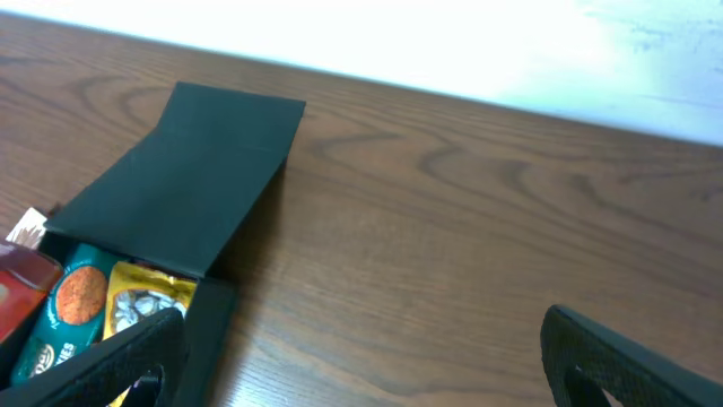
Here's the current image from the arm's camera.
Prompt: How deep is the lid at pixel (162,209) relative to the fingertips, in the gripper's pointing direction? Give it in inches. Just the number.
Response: 11.2

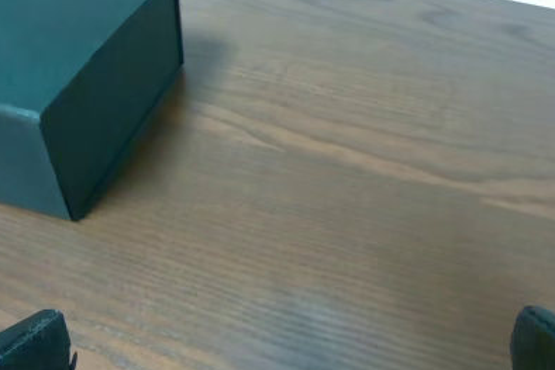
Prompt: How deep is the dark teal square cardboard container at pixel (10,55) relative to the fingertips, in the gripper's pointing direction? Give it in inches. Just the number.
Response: 6.8

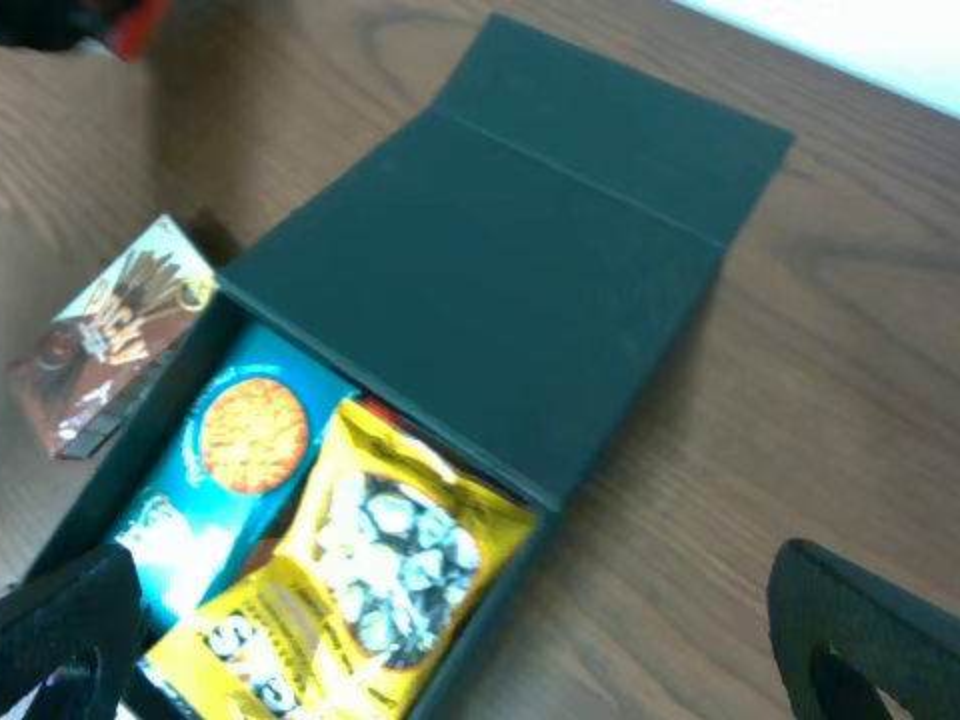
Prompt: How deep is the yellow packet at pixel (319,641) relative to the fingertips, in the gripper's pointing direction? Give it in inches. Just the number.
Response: 5.7

